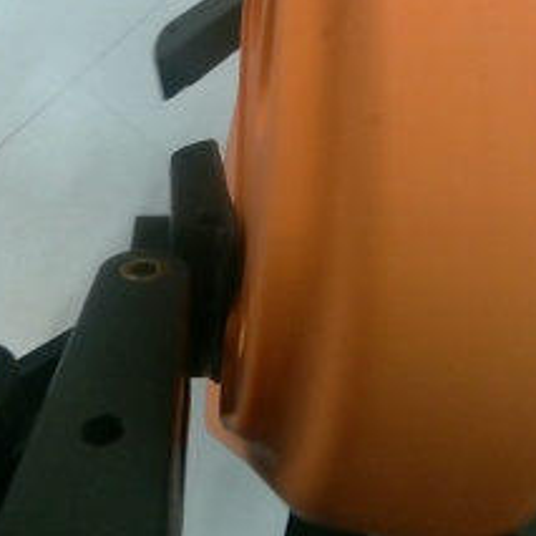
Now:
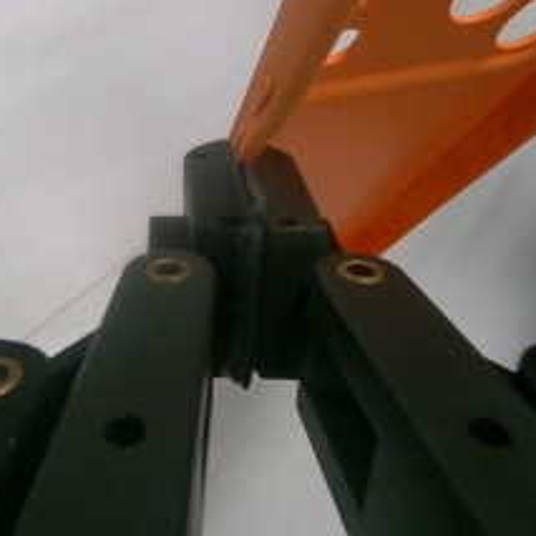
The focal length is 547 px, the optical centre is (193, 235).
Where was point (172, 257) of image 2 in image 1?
on the gripper
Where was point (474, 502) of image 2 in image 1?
on the gripper
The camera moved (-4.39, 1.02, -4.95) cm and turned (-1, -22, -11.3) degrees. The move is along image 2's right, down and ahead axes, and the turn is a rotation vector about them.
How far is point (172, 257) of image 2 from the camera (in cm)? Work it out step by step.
Same point in image 1: it moves with the camera, so can't triangulate
Depth ≈ 8.6 cm
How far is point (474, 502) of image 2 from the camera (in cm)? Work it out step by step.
Same point in image 1: it moves with the camera, so can't triangulate
Depth ≈ 4.5 cm
